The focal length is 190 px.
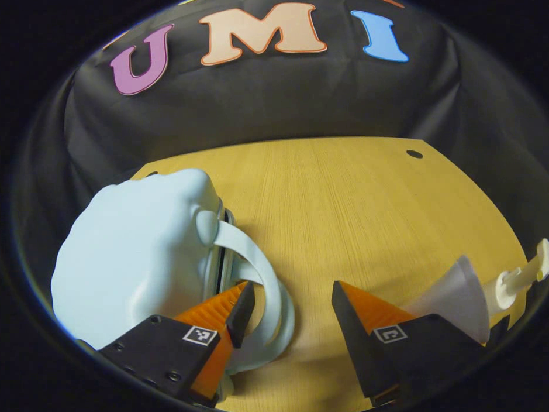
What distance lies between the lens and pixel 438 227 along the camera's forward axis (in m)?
0.23

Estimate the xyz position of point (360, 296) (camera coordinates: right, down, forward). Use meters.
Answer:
(0.058, 0.071, 0.105)

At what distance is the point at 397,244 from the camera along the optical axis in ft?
0.75

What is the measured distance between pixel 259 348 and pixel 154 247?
0.423 ft

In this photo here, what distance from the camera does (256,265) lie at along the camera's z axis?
154 mm

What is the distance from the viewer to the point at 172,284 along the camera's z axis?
0.11 metres

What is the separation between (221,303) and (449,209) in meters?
0.42

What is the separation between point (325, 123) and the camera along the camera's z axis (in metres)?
0.52

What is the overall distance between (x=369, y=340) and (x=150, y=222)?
0.18 metres

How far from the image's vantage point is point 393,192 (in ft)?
1.03

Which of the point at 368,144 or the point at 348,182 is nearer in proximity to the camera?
the point at 348,182

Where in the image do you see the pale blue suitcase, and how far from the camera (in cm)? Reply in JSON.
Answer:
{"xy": [133, 259], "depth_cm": 11.1}

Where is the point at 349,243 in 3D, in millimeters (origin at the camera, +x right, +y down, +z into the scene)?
(107, 61, 247)

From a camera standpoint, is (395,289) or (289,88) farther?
(289,88)

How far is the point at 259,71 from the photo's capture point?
39.0 cm

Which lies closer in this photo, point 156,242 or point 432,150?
point 156,242

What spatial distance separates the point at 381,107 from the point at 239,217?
54.4 cm

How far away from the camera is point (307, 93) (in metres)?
0.45
